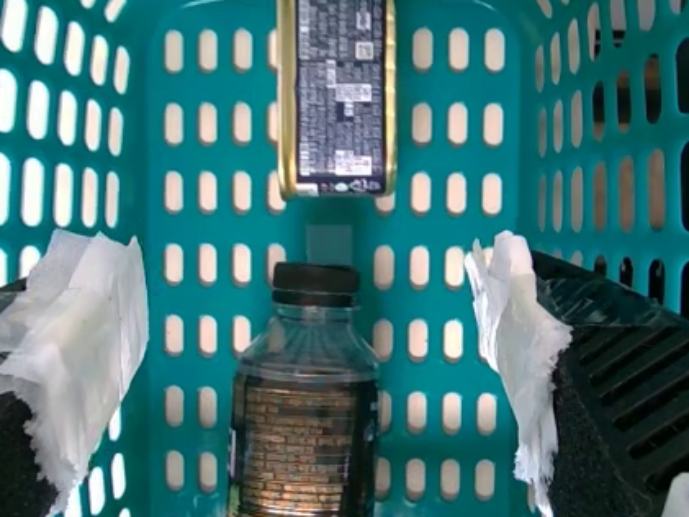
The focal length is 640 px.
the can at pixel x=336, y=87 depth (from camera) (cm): 27.1
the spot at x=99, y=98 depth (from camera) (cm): 29.1
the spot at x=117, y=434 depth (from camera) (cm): 31.1
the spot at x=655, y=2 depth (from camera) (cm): 19.6
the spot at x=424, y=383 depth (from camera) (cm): 32.9
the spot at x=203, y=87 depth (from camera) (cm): 32.8
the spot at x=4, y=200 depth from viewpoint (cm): 23.4
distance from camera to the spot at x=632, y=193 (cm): 21.1
